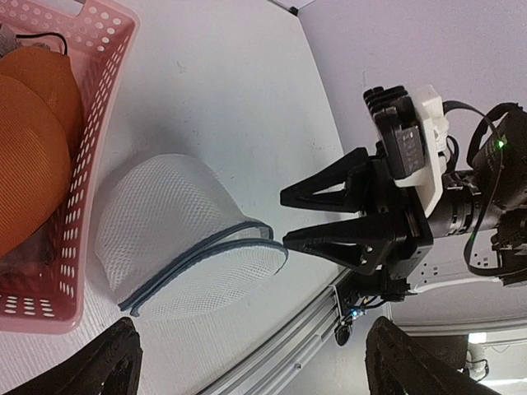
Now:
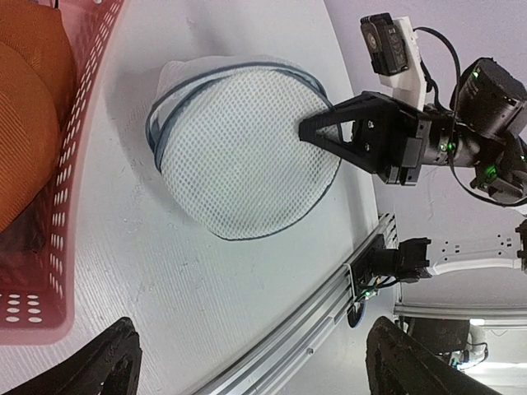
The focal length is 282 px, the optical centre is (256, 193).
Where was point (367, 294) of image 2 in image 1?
[354, 313]
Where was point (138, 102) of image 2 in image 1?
[136, 138]
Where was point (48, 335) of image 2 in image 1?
[62, 325]
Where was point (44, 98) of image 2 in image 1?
[60, 134]
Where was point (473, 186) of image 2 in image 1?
moved
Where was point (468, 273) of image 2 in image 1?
[456, 289]
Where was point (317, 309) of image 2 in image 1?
[303, 326]
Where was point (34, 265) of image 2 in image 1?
[45, 275]
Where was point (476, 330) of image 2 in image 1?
[475, 348]
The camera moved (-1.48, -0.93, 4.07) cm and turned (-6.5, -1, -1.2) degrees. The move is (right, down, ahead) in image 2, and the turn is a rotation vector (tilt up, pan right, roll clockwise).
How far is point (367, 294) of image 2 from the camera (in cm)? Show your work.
Same point in image 1: (354, 313)
Lens distortion: too large to triangulate
Depth by eye: about 55.7 cm
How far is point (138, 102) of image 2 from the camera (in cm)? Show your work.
Same point in image 1: (136, 138)
Lens distortion: too large to triangulate
Depth by eye: about 25.6 cm
